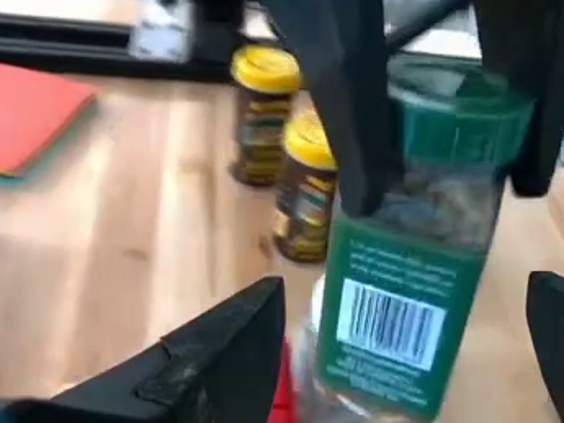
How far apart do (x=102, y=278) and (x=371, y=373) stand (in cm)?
27.0

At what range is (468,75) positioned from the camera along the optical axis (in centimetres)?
13.2

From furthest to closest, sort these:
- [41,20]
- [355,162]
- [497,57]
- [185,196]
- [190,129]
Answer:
[41,20] > [190,129] > [185,196] > [497,57] > [355,162]

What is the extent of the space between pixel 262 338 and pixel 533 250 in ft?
1.377

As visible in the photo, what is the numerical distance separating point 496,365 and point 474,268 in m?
0.266

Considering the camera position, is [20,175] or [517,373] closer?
[517,373]

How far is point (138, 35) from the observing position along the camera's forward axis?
0.566m

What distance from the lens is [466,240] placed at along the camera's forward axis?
126mm

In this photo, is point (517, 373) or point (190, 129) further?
point (190, 129)

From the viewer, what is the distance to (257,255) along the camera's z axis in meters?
0.407

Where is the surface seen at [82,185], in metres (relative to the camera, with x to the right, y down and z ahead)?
(-0.154, -0.021, 0.440)

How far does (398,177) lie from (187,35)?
49.3 cm

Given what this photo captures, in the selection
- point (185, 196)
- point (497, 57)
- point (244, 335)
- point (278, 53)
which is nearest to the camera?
point (244, 335)

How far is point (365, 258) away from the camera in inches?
5.41

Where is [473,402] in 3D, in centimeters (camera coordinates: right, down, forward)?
(12.6, 12.6, 33.6)

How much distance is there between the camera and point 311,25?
122mm

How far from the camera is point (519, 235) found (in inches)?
17.73

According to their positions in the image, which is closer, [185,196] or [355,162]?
[355,162]

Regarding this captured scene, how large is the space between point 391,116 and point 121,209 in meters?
0.340

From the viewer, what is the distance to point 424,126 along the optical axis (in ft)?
0.380

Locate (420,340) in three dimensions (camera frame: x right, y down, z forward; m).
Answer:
(0.039, 0.036, 0.143)

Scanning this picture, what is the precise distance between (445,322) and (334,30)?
0.264 feet

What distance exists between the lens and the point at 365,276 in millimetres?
140
